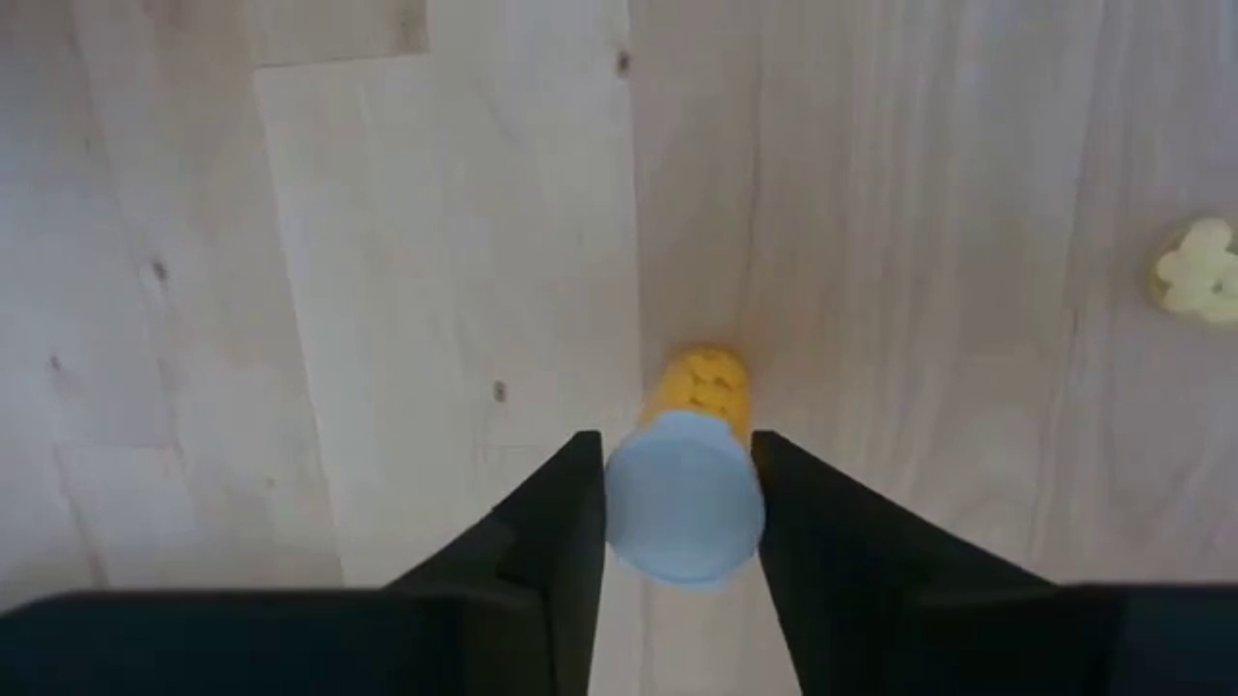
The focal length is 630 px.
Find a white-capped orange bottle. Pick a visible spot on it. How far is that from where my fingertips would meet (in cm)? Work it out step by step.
Where the fingertips would meet: pixel (682, 462), depth ≈ 11.0 cm
White-capped orange bottle: pixel (683, 493), depth ≈ 9.3 cm
Forward = object depth − fingertip depth = 9.3 − 11.0 = -1.7 cm
Right of the fingertips ≈ -0.1 cm
Down from the fingertips ≈ 0.2 cm
Straight-line distance = √(forward² + right² + down²) = √((-1.7)² + (-0.1)² + 0.2²) = 1.7 cm
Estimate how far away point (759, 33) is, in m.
0.13
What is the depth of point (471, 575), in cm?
6.1
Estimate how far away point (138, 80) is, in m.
0.16
